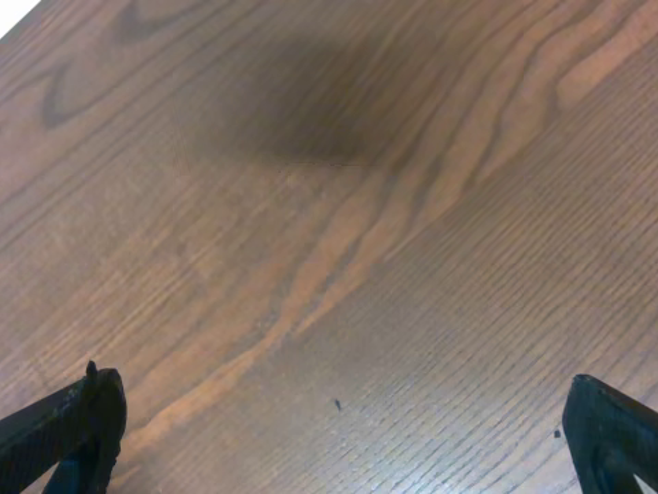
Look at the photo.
The distance from the surface at 369,166 to the surface at 4,452 is 9.9 in.
The surface at 4,452 sits 2.7 in from the camera.
The segment joining the surface at 351,174 and the surface at 365,443 has a length of 6.7 in.
The depth of the surface at 365,443 is 10.7 in.
Looking through the camera, the surface at 494,427 is about 10.1 in away.
